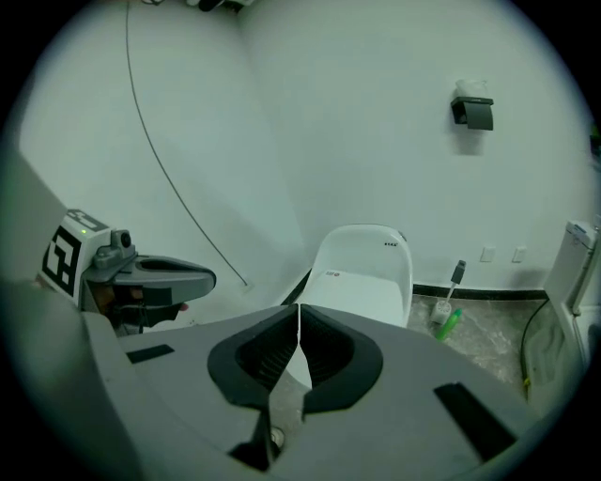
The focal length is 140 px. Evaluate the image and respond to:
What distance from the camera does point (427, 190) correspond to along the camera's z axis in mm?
545

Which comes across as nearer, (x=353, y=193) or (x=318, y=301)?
(x=318, y=301)

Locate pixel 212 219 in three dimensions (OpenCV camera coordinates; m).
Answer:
(-0.410, -0.084, 0.595)

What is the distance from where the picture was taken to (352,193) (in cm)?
78.0

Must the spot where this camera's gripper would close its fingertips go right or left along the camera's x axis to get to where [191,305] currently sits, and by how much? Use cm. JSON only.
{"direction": "left", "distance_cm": 48.7}

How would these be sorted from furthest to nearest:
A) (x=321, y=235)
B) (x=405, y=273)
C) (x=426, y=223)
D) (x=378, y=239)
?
(x=321, y=235)
(x=426, y=223)
(x=378, y=239)
(x=405, y=273)

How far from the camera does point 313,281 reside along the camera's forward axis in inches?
23.55

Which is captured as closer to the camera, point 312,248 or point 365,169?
point 365,169

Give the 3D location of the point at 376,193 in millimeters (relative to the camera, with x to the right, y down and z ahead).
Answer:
(413, -244, 707)

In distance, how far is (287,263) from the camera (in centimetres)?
101.4

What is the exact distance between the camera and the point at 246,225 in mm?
744

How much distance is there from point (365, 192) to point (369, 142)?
0.27 m

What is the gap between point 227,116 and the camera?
1.921 feet

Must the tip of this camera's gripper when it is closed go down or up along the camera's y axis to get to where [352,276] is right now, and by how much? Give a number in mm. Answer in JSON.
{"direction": "down", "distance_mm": 104}

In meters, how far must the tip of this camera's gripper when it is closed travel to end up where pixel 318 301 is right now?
0.44

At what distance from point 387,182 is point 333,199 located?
328 millimetres

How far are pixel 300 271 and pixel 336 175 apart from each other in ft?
2.53

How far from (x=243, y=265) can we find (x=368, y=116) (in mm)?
1014

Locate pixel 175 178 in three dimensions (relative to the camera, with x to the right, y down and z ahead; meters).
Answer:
(-0.522, -0.247, 0.448)

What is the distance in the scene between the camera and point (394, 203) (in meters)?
0.67

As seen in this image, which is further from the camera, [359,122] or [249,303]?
[249,303]

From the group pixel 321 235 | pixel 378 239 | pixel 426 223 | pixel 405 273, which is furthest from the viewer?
pixel 321 235

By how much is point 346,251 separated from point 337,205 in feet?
1.26

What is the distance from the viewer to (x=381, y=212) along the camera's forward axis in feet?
2.42

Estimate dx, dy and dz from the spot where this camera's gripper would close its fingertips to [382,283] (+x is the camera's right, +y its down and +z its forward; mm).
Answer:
(307, 116, 358)

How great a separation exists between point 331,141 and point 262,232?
0.66 metres

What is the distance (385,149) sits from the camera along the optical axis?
1.893 feet
